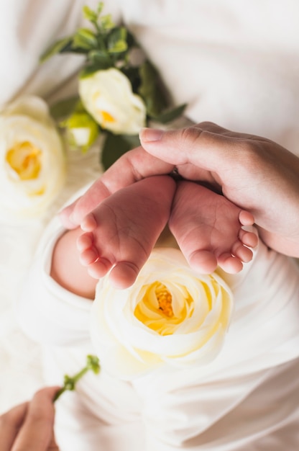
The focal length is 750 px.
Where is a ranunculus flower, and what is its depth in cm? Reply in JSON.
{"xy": [161, 317], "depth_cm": 43.1}
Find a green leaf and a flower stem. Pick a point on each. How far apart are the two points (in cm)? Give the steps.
Green leaf: pixel (152, 89), depth ≈ 55.4 cm
Flower stem: pixel (78, 375), depth ≈ 52.8 cm
Difference in the image plane ≈ 21.3 cm
Depth difference = 55.4 - 52.8 = 2.6 cm
Total distance = √(difference in the image plane² + depth difference²) = √(21.3² + 2.6²) = 21.5 cm
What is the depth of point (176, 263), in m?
0.429
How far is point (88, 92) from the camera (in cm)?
54.3
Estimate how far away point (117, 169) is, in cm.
44.9
